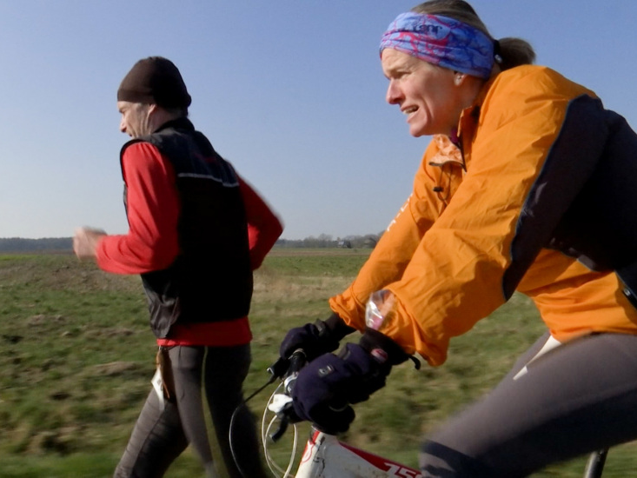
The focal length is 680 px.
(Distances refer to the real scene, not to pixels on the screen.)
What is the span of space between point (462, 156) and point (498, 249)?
24.3 inches

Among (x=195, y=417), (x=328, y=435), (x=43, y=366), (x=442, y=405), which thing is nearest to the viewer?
(x=328, y=435)

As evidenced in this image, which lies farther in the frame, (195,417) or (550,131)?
(195,417)

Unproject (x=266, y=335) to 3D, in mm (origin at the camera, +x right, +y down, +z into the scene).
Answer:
(-946, 1742, 12399)

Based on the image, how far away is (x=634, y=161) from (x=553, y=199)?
0.31 metres

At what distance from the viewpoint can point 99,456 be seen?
14.6 ft

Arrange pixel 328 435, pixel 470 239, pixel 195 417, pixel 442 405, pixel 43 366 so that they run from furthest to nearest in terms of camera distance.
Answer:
1. pixel 43 366
2. pixel 442 405
3. pixel 195 417
4. pixel 328 435
5. pixel 470 239

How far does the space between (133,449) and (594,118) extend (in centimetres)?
220

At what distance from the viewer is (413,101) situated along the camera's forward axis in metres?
2.04

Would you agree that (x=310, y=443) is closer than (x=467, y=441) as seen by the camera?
No

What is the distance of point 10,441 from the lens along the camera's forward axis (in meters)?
5.60

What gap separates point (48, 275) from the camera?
35.9 meters

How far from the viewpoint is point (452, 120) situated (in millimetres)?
2060

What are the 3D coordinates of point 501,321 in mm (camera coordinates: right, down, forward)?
(3387, 1517, 12623)

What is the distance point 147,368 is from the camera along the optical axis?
880 centimetres

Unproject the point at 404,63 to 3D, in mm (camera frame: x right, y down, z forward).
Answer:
(254, -517, 2017)

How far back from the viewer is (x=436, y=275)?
5.01ft

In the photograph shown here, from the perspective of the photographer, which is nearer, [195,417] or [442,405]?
[195,417]

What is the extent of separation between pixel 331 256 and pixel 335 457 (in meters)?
67.5

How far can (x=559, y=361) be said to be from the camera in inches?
66.8

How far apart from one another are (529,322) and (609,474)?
8522 millimetres

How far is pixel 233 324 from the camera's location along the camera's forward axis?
2828 mm

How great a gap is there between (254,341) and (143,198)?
9259 mm
